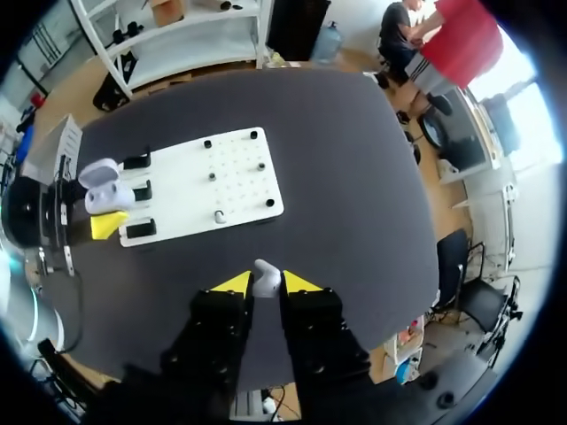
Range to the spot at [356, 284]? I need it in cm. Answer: 29.6 cm
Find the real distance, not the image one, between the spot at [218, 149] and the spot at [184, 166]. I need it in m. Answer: 0.064 m
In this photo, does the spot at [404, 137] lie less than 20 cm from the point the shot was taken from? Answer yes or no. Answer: no
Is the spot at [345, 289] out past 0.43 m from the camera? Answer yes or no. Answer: no
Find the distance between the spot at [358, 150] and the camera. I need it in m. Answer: 0.341 m
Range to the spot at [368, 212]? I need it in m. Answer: 0.321 m
